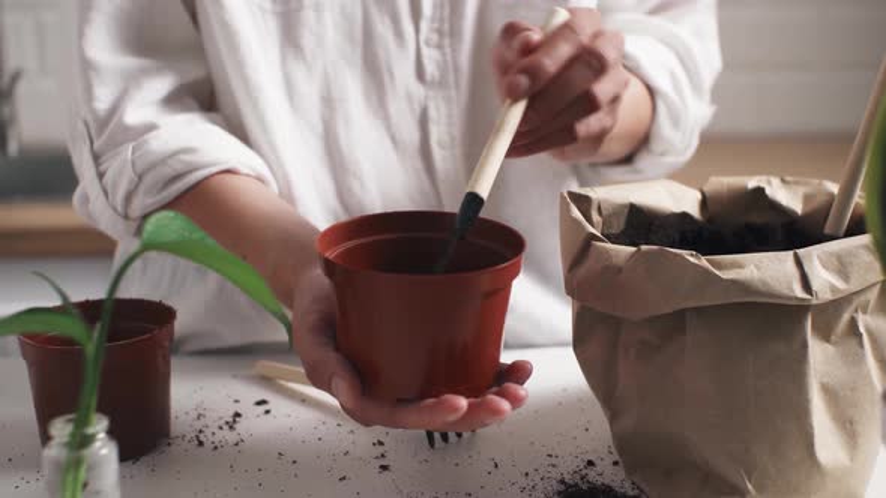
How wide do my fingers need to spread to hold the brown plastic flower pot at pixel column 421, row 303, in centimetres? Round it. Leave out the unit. 12
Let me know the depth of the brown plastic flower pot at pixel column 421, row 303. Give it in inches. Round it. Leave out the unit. 30
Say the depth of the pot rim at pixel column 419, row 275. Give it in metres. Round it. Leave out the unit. 0.75
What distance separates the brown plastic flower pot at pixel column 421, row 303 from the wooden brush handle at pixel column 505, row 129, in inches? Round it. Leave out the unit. 5
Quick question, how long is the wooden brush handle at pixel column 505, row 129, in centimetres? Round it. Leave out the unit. 12
